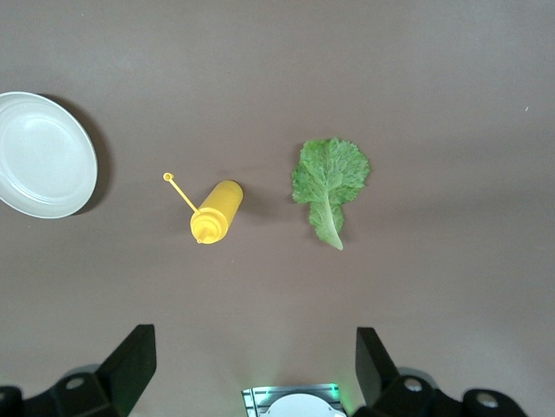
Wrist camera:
Query: Estimate the real-world distance between the spot at pixel (245,371) and the spot at pixel (516,25). Roughly is fine.
Result: Approximately 73 cm.
Query: does the camera sit more than 30 cm from the spot at pixel (516,25)
Result: yes
Query: Give the 3D distance separating the spot at pixel (429,163) and the spot at pixel (547,205). Roughly is fine.
Result: approx 21 cm
Query: Camera-to-spot at pixel (429,163) range? Roughly is fine.
Result: Depth: 53 cm.
Query: Tell me the distance from the camera to the spot at pixel (147,360). Roughly is fine.
Result: The camera is 14 cm from the spot at pixel (147,360).
Query: Give the depth of the spot at pixel (547,205) relative to the camera. Roughly is fine.
Result: Looks like 54 cm.
Query: the depth at the spot at pixel (31,199)? Roughly is fine.
Result: That's 57 cm.
Query: Please compare the spot at pixel (284,149) and the spot at pixel (245,371) and say which is nearer to the camera.
Result: It's the spot at pixel (284,149).
